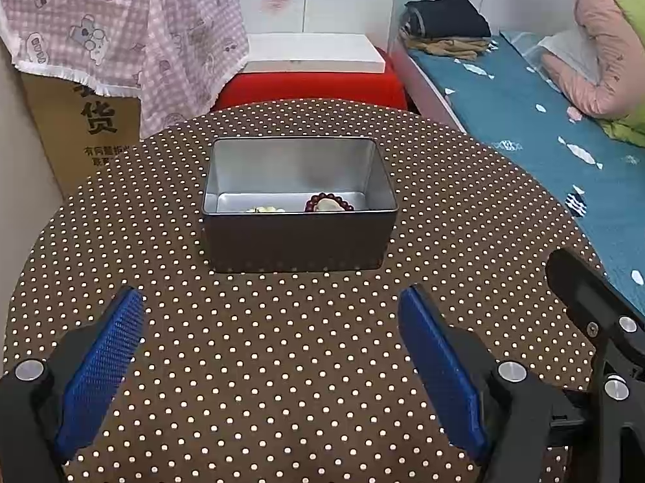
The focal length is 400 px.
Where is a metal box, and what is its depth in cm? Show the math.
Position in the image: (252, 171)
Edge pixels: (298, 137), (300, 271)
Apparent span = sqrt((300 - 298)^2 + (271 - 137)^2) = 134 px
True span: about 11.9 cm
Distance from the camera = focal length * true span / apparent span = 400 * 11.9 / 134 = 35.5 cm
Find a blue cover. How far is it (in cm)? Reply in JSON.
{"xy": [572, 154], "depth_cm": 96.1}
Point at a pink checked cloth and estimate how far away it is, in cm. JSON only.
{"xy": [140, 13], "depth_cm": 81.4}
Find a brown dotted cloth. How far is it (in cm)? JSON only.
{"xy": [270, 449], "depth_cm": 22.0}
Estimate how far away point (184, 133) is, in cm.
48.3
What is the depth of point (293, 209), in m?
0.383
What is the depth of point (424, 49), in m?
1.409
